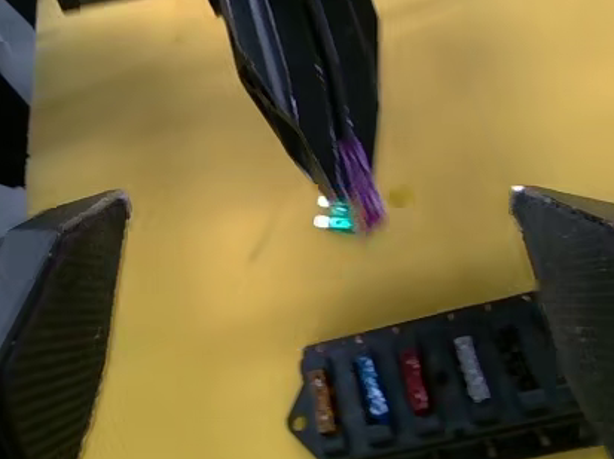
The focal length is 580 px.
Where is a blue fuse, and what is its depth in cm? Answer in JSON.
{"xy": [375, 398], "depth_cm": 18.0}
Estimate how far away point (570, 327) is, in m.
0.09
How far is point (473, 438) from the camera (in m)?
0.18
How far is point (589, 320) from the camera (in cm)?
8.0
